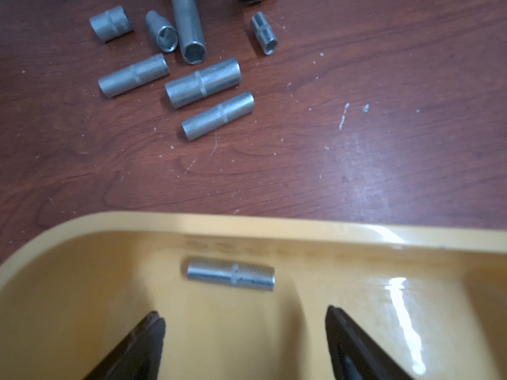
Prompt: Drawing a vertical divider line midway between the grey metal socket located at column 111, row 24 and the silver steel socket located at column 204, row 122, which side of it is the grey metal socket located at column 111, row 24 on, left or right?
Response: Left

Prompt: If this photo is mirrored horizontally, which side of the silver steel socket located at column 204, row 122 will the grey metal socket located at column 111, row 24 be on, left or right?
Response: Right

